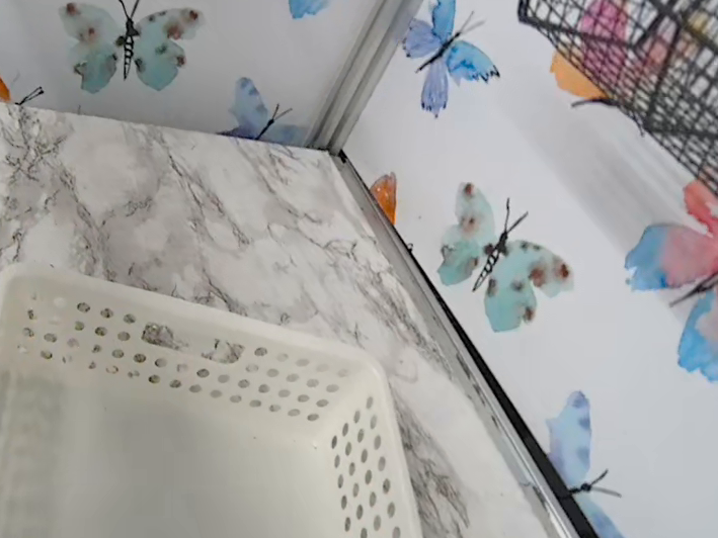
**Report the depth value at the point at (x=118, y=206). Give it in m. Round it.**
0.57 m

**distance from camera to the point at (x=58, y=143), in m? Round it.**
0.59 m

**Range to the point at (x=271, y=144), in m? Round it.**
0.77 m

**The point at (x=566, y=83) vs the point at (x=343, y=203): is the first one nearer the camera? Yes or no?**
Yes

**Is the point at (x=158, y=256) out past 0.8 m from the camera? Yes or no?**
No

